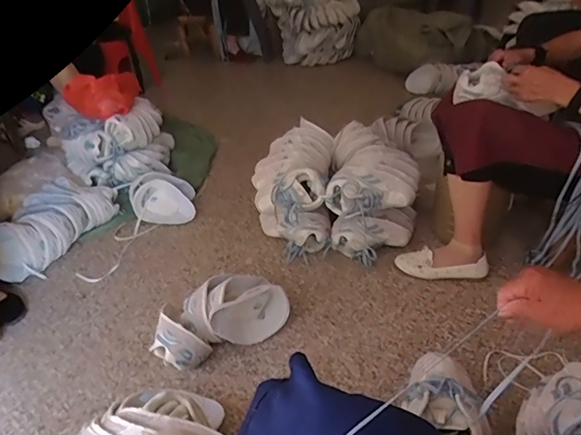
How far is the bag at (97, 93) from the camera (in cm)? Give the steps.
Endpoints: (62, 94), (141, 91)
True size ~ 27.3 cm
Size in the image = sqrt((141 - 62)**2 + (94 - 91)**2) = 79 px
Focal length ~ 440 px
Depth = focal length * true size / size in the image = 440 * 27.3 / 79 = 152.1 cm
